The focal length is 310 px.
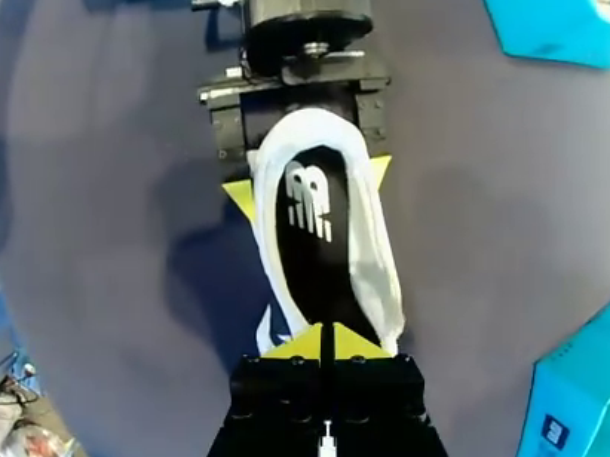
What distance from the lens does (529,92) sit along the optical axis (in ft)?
0.891

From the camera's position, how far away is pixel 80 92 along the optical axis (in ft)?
0.733

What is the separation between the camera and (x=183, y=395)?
270mm

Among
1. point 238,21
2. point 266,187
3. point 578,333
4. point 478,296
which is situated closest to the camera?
point 266,187

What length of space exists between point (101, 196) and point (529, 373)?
1.824 feet

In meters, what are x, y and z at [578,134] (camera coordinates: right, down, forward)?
(0.369, -0.123, 0.288)

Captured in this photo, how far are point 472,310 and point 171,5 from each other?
44.0cm

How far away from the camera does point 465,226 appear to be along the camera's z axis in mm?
280

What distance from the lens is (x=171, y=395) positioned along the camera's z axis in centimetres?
26.8

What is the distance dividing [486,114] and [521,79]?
0.085 m

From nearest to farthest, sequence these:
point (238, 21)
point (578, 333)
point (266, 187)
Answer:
point (266, 187)
point (238, 21)
point (578, 333)

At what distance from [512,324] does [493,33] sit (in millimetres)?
349

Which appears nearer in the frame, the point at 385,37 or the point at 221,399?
the point at 385,37

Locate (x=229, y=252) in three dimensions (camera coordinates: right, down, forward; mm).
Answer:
(-64, 21, 258)

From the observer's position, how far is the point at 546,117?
279 mm

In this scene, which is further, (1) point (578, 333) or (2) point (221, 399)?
(1) point (578, 333)

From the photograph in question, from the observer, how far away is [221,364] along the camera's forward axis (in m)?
0.270

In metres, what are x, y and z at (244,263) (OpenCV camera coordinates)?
(-0.052, 0.030, 0.261)

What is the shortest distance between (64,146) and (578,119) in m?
0.614

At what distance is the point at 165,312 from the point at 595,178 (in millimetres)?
567

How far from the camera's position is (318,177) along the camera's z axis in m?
0.218

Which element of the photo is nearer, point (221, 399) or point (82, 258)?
point (82, 258)

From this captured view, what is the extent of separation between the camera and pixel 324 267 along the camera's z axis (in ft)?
0.749
